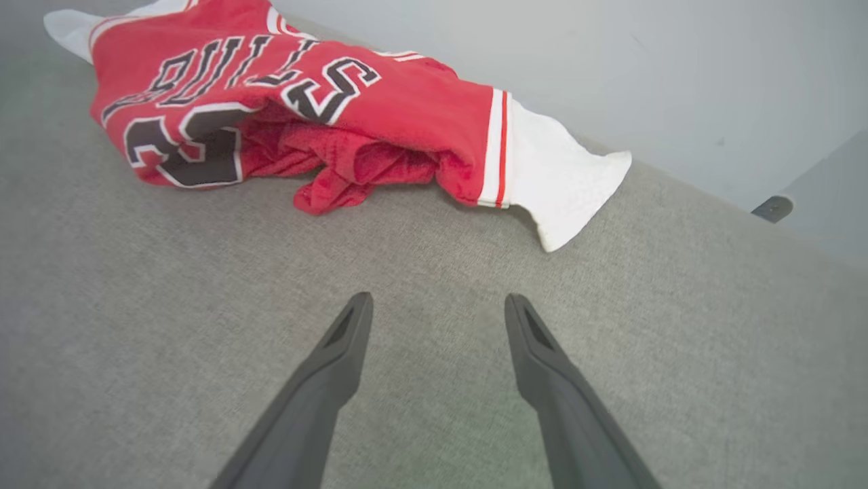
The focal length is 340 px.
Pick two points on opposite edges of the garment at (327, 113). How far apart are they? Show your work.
True size ≈ 39.2 cm
Edge pixels: (95, 70), (626, 170)
Size in pixels = √((626 - 95)² + (170 - 70)²) = 540 px
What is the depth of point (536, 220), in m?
0.213
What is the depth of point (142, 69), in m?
0.211
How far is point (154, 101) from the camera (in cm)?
18.3
